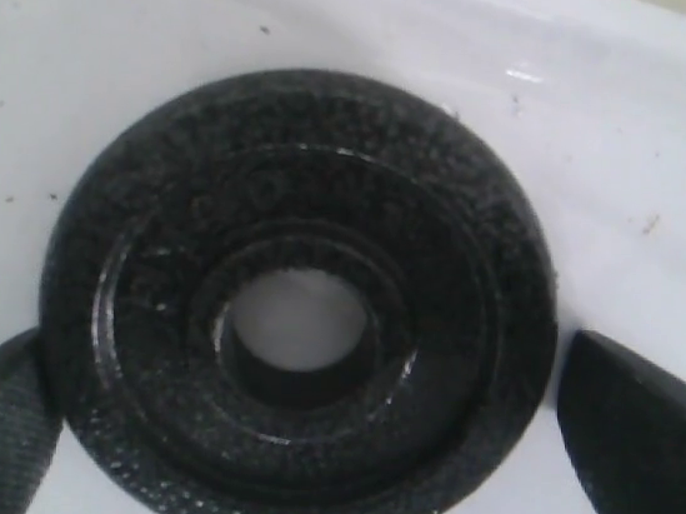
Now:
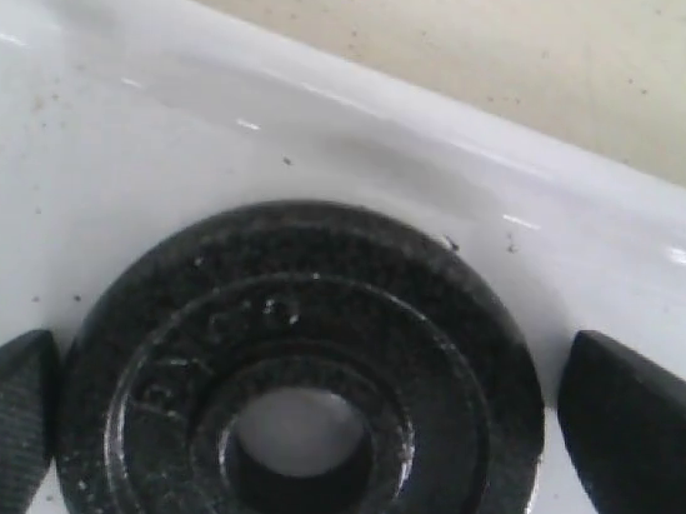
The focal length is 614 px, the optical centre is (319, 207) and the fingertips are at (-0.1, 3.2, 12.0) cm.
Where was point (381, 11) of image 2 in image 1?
out of view
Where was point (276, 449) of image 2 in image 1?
[276, 344]
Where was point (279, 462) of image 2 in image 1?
[279, 356]
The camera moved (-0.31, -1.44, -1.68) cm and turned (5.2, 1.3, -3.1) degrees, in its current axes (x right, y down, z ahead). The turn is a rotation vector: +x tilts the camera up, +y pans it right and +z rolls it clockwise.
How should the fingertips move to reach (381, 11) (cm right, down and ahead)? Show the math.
Match in image 1: out of view, so can't triangulate
Depth ≈ 10.3 cm
Right of the camera = (x − centre x) × depth ÷ focal length = (381 − 319) × 10.3 ÷ 614 = 1.0 cm
Down from the camera = (y − centre y) × depth ÷ focal length = (11 − 207) × 10.3 ÷ 614 = -3.3 cm
From the fingertips = (right, down, depth) − fingertips = (1.0, -3.3, 10.3) − (-0.1, 3.2, 12.0) = (1.1, -6.5, -1.7) cm
Is that point where the fingertips would close? no
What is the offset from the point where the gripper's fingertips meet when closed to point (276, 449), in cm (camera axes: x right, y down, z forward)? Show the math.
Match in image 1: (276, 344)
Lens distortion: small
Corrected for the turn = (276, 344) rotated by (-5.2, -1.3, 3.1) degrees = (252, 401)
Shift in y = 401 − 449 = -48 px
Pixels from centre = 401 − 207 = 194 px
Depth = (focal length × move down − pixels from centre × move ahead) ÷ shift = (614 × (-1.44) − 194 × (-1.68)) ÷ (-48) = (-884.16 − (-325.92)) ÷ (-48) = -558.24 ÷ (-48) = 11.6 cm
Right of the camera = (x − centre x) × depth ÷ focal length = (276 − 319) × 11.6 ÷ 614 = -0.8 cm
Down from the camera = (y − centre y) × depth ÷ focal length = (449 − 207) × 11.6 ÷ 614 = 4.6 cm
From the fingertips = (right, down, depth) − fingertips = (-0.8, 4.6, 11.6) − (-0.1, 3.2, 12.0) = (-0.7, 1.4, -0.4) cm
Is that point where the fingertips would close? maybe
